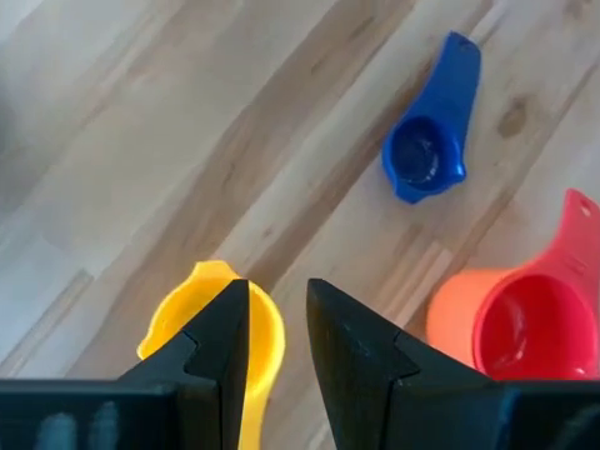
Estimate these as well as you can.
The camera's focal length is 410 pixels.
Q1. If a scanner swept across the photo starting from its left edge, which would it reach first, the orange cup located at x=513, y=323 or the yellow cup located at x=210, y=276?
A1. The yellow cup

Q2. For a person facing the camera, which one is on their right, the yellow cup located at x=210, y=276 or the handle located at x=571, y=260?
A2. The yellow cup

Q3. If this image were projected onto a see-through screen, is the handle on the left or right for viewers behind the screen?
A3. Left

